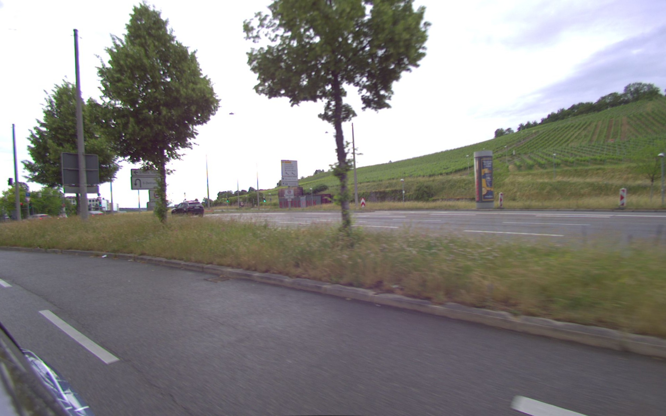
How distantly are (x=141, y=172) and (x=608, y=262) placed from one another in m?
20.9

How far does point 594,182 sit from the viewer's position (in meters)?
42.5

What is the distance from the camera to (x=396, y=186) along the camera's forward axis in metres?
68.7

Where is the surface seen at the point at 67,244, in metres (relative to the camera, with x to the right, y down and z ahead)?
(-10.50, 1.48, 13.92)

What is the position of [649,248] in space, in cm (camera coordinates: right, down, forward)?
(509, 65, 547)

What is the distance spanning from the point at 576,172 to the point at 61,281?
61880 mm

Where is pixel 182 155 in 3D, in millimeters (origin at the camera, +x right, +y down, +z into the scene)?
(-7247, -2487, 17330)

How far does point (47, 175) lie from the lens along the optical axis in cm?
2439

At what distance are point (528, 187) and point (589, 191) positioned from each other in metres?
6.98

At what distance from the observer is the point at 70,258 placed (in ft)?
41.1

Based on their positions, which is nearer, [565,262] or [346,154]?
[565,262]

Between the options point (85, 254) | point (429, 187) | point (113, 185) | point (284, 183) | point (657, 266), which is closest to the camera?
point (657, 266)

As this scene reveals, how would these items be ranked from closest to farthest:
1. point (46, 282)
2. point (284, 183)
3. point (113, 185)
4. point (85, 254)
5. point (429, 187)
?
point (46, 282) < point (85, 254) < point (113, 185) < point (284, 183) < point (429, 187)

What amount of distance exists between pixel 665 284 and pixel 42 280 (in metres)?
11.5

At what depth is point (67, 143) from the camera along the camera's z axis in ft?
78.2

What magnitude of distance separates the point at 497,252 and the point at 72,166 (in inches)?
920

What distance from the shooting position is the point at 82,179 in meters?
20.5

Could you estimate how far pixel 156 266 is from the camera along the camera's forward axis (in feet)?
32.7

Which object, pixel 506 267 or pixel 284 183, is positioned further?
pixel 284 183

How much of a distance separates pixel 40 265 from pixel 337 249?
33.5ft

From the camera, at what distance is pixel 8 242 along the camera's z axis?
15858 millimetres

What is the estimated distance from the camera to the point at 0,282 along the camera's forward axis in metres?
8.18
